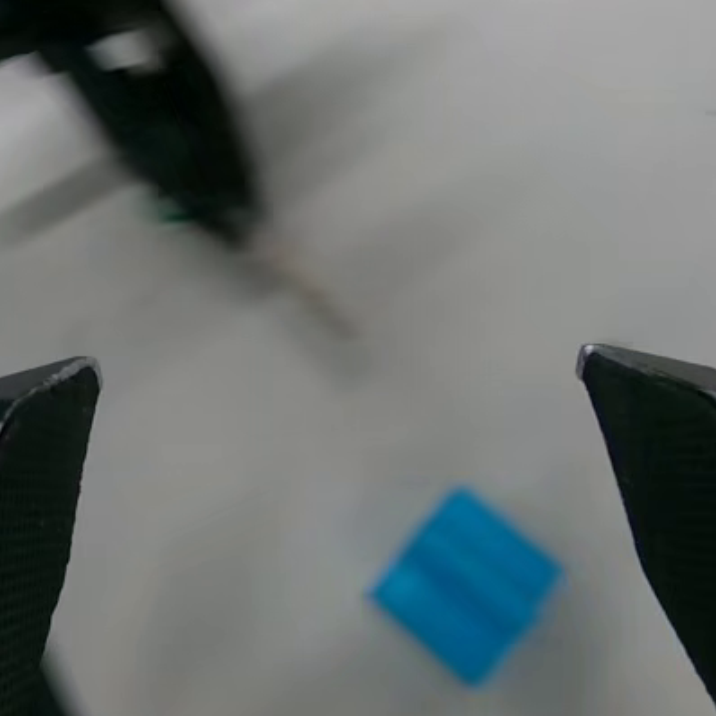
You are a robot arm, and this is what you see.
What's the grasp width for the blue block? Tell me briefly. Approximately 0.029 m.
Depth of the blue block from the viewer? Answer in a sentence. The camera is 0.142 m from the blue block.
